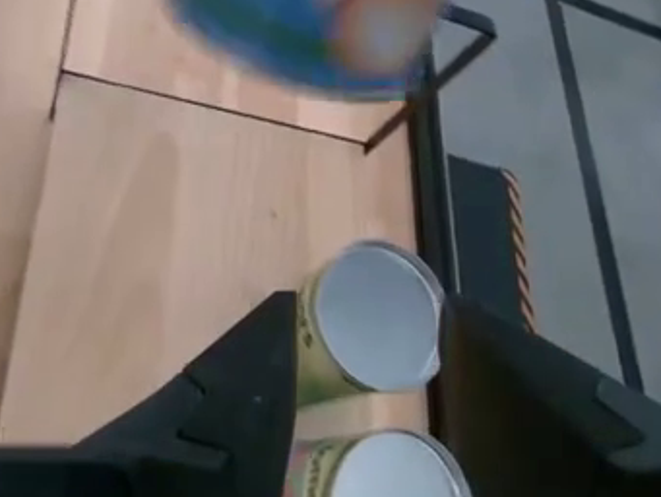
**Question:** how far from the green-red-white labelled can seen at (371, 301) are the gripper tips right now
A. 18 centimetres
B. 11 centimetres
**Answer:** A

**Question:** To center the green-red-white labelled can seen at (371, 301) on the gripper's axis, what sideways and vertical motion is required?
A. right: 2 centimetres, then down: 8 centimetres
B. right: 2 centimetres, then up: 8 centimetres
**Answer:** A

